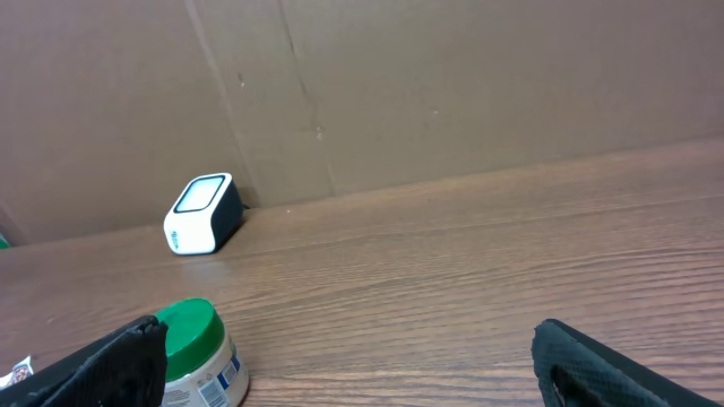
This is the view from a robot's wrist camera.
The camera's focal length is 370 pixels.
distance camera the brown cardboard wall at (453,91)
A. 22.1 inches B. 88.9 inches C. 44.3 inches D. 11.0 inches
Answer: A. 22.1 inches
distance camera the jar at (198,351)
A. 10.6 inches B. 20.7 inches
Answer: A. 10.6 inches
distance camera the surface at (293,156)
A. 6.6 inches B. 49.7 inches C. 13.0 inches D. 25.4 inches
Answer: D. 25.4 inches
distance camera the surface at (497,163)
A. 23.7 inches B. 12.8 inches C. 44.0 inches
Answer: A. 23.7 inches
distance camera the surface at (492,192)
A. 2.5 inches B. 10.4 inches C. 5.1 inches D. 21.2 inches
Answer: D. 21.2 inches
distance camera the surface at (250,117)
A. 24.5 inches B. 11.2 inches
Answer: A. 24.5 inches
